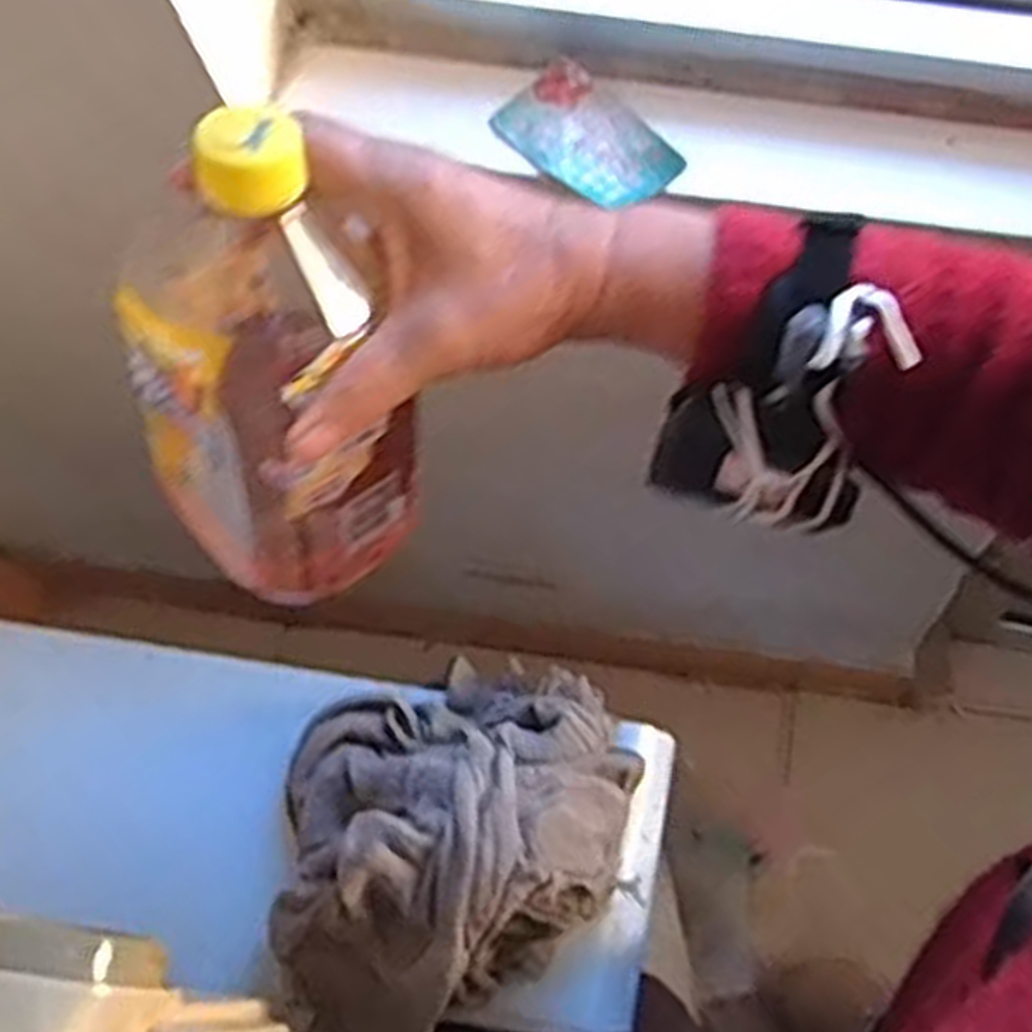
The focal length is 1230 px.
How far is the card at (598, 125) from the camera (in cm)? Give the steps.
Opposite edges: (522, 90), (653, 198)
Physical span ≈ 8.1 cm
Span in pixels = √((653 − 522)² + (198 − 90)²) = 170 px
Depth = focal length × physical span / span in pixels = 1230 × 8.1 / 170 = 58.6 cm
